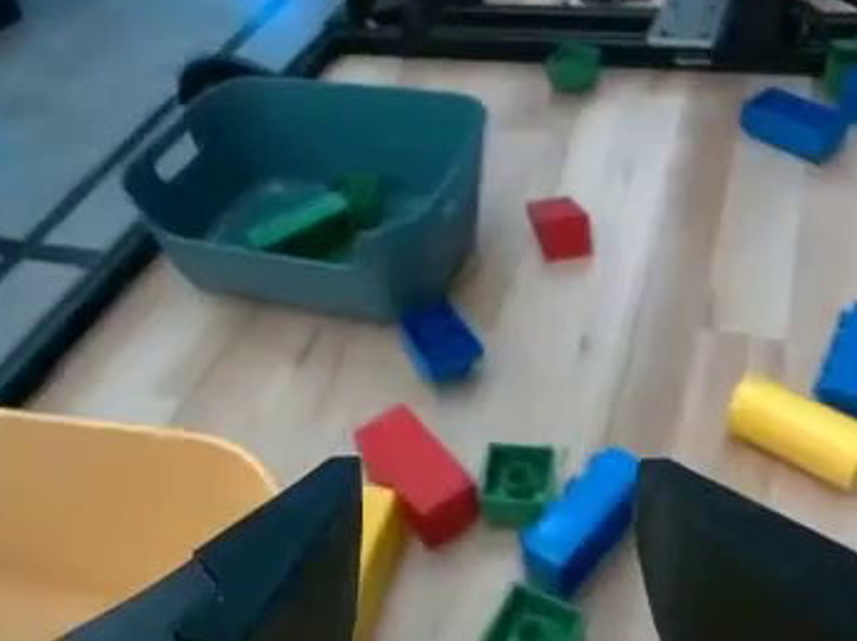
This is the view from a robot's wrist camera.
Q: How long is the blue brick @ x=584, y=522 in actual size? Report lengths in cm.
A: 7.0
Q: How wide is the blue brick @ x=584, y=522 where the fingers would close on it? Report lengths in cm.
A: 3.1
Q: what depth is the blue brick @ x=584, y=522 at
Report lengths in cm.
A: 33.2
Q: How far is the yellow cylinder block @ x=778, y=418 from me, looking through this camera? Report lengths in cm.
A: 36.4
